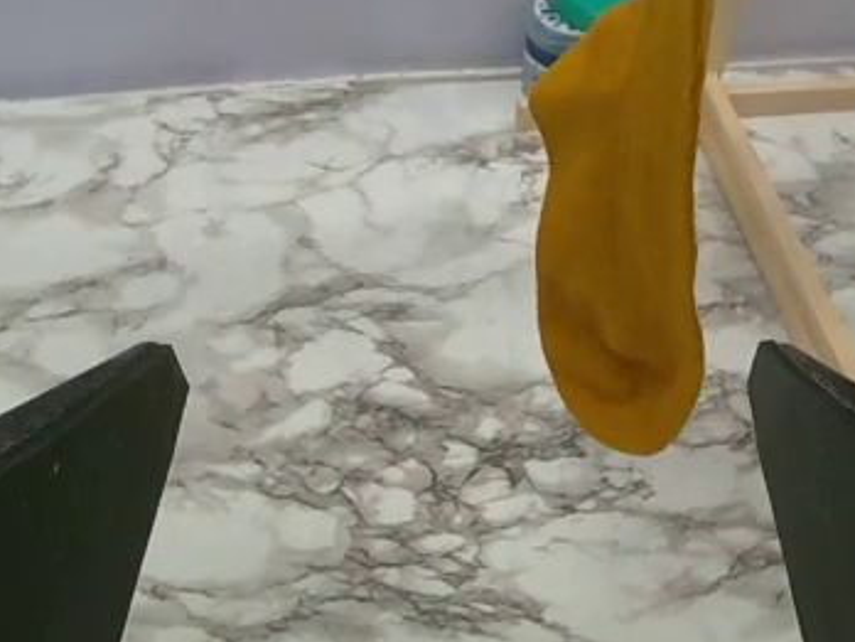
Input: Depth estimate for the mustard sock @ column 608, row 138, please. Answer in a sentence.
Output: In this image, the depth of the mustard sock @ column 608, row 138 is roughly 279mm.
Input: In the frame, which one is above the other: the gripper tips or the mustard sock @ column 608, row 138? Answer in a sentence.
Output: The mustard sock @ column 608, row 138 appears above the gripper tips in the frame.
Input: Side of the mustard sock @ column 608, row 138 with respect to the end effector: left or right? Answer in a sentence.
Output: Aligning the TCP with the mustard sock @ column 608, row 138 requires a shift to the right.
